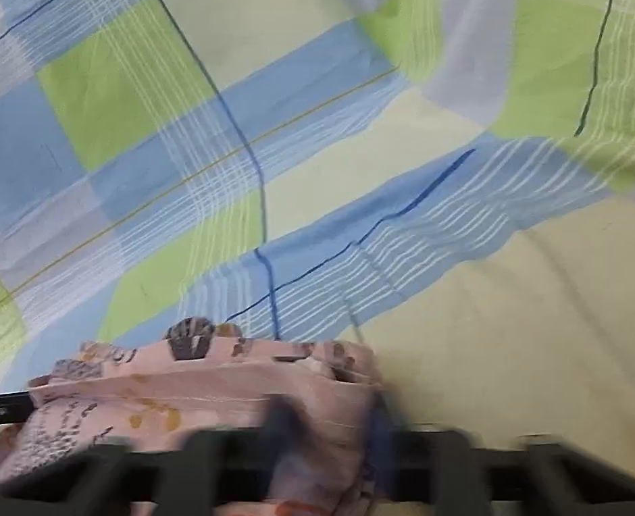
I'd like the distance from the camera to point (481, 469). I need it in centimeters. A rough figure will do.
It's about 8 centimeters away.

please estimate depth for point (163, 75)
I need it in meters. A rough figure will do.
Looks like 0.52 meters.

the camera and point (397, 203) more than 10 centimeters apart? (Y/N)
Y.

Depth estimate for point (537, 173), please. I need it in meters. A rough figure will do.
I'd say 0.22 meters.

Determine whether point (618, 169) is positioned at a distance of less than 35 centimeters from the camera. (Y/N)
Y.

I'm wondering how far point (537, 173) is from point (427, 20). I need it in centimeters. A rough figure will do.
Approximately 25 centimeters.

